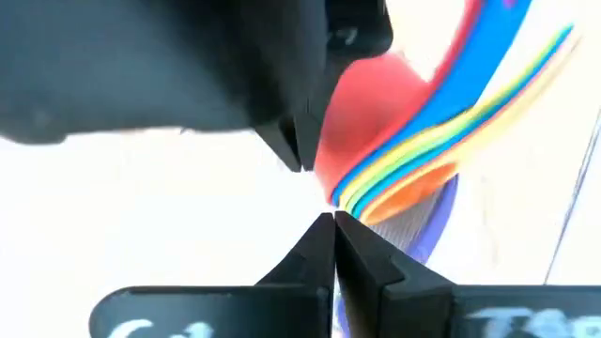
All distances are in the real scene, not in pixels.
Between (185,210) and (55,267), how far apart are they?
0.373 ft

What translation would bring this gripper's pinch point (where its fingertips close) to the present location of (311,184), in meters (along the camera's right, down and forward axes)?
(-0.005, -0.010, 0.109)

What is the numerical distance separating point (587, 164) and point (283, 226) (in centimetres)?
20.6

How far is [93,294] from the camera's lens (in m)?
0.227

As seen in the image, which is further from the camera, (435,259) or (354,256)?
(435,259)

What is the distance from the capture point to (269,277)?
0.205 feet

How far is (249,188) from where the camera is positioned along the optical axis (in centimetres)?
22.4

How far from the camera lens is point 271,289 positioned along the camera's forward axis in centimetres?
3.5

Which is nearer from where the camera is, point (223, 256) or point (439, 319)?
point (439, 319)

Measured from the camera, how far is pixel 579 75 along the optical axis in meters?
0.207

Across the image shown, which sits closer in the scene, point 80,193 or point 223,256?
point 223,256

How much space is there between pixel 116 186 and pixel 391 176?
0.699 ft

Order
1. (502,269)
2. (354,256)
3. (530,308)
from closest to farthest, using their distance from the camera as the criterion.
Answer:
(530,308), (354,256), (502,269)

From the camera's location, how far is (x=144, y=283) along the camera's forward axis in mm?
223

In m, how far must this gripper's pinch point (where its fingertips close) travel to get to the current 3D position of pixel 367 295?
0.044

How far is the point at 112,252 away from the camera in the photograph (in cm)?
23.0

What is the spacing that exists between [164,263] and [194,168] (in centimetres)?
7.3

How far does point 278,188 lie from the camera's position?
0.221m

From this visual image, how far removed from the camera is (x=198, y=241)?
0.223m

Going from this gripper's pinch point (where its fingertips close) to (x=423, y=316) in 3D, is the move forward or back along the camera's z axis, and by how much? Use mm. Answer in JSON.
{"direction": "back", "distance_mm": 68}

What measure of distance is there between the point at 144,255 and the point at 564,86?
323 mm

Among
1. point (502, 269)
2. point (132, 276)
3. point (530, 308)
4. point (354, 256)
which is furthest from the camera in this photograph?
point (132, 276)

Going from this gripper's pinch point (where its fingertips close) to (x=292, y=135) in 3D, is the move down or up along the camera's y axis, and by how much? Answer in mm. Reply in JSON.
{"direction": "up", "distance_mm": 34}

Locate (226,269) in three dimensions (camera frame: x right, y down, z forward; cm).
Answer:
(-5.5, 7.0, 21.7)

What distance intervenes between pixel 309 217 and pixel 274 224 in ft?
0.084

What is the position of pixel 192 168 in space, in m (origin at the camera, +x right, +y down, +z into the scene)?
(-0.085, -0.003, 0.232)

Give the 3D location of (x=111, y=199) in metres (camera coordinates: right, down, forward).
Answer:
(-0.151, 0.021, 0.237)
